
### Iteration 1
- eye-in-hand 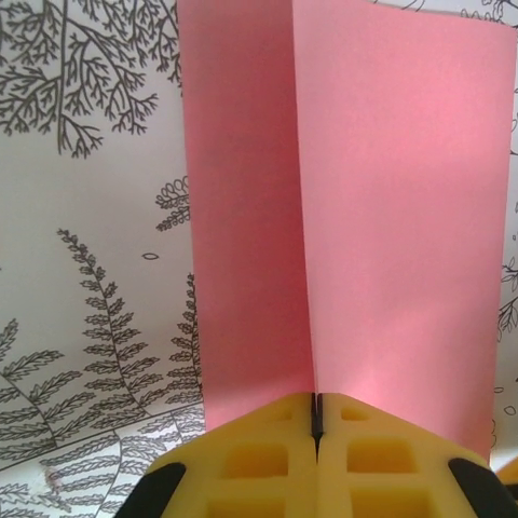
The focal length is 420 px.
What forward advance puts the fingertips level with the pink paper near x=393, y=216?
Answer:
4.0 cm
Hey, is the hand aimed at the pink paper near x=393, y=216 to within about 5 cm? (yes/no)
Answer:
yes

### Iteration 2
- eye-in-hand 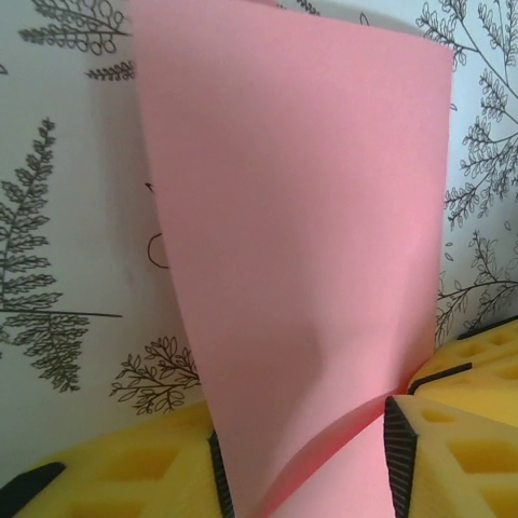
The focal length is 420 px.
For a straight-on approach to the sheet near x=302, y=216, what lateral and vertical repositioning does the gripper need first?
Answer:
left by 0.3 cm and up by 3.9 cm

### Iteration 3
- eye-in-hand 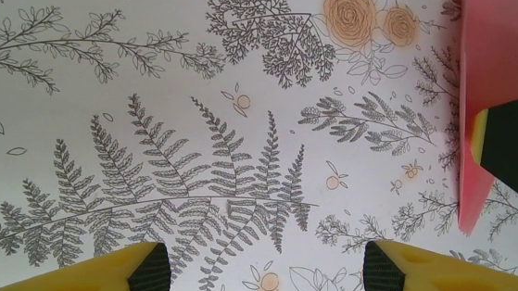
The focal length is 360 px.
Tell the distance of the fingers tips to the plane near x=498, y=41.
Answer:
25.8 cm
